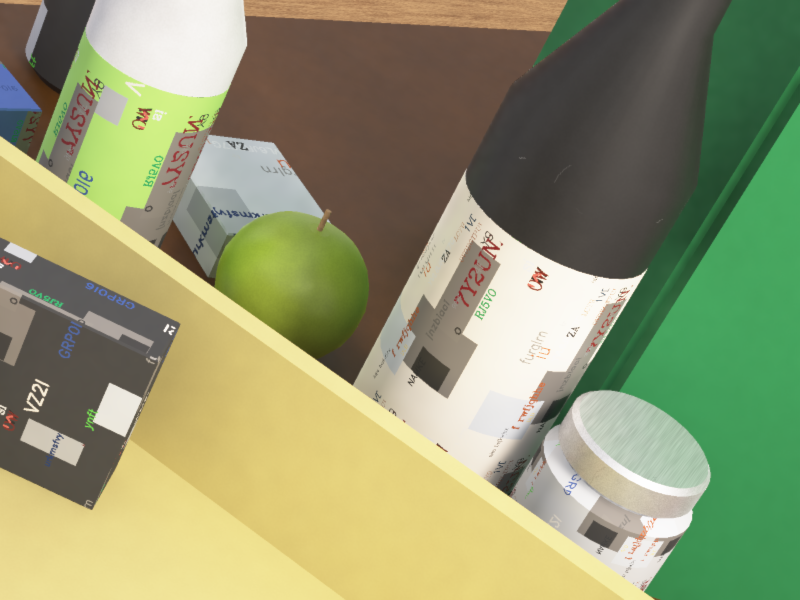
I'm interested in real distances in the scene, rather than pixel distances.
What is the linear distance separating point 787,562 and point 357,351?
215 mm

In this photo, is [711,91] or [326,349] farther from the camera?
[326,349]

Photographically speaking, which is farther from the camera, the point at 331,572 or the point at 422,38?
the point at 422,38

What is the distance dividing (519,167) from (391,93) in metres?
0.470

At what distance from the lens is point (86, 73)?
662 mm

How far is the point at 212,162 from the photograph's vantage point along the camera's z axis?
0.807m

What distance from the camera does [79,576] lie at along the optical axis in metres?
0.573

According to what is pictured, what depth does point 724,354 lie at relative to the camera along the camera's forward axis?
648 millimetres

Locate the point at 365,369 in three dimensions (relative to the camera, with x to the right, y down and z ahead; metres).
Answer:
(-0.013, 0.027, 0.651)

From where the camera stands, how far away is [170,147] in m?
0.672

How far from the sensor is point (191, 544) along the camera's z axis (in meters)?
0.611

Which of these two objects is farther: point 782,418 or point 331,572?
point 782,418

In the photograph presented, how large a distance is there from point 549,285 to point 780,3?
0.143 meters

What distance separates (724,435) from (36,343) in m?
0.276

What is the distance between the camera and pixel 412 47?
1.117 m

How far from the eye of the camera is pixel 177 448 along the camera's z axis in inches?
25.07

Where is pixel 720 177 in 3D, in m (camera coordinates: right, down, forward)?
(0.120, -0.046, 0.624)

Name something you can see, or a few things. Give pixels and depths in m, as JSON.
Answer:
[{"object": "jar", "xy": [617, 482], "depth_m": 0.587}]
